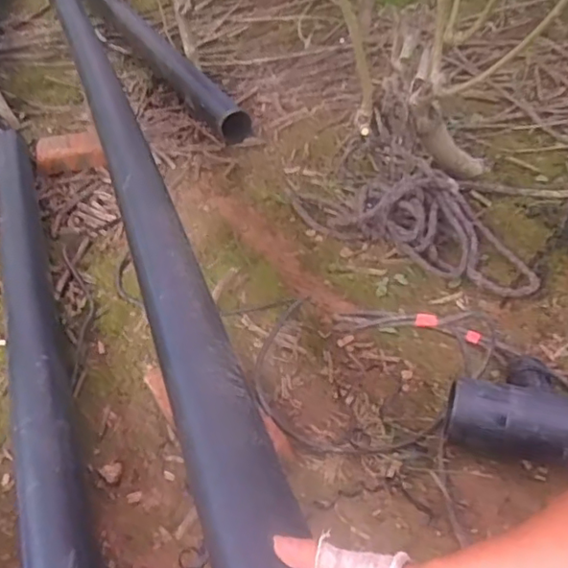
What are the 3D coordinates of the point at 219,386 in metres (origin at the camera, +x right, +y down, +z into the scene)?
(-0.067, 0.105, 0.611)

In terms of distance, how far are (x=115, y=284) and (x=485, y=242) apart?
71.2cm

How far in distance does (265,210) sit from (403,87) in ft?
1.223

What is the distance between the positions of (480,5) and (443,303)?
1.625 meters

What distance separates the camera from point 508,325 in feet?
3.377

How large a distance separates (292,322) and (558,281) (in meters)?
0.495

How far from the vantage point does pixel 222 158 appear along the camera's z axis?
1513 millimetres

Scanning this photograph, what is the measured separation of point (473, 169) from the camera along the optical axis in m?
1.357

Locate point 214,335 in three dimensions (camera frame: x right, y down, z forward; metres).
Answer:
(-0.079, 0.059, 0.679)

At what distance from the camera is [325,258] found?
1.141 m

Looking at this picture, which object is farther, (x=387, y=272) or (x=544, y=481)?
(x=387, y=272)

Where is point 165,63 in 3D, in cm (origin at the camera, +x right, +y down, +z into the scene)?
(-35.6, -66.1, 180.8)

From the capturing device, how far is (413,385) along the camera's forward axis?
891mm

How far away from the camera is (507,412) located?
2.512 ft

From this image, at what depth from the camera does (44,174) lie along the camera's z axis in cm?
151.2

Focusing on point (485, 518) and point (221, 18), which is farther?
point (221, 18)

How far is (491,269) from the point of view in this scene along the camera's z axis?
3.618 feet

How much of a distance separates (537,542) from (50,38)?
2330mm

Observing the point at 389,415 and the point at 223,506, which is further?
the point at 389,415

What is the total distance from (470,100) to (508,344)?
36.35 inches

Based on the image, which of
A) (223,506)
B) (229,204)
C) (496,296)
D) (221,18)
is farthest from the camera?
(221,18)

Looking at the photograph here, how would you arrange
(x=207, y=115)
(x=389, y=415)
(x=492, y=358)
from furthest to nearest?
(x=207, y=115), (x=492, y=358), (x=389, y=415)

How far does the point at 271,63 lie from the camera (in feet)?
6.440
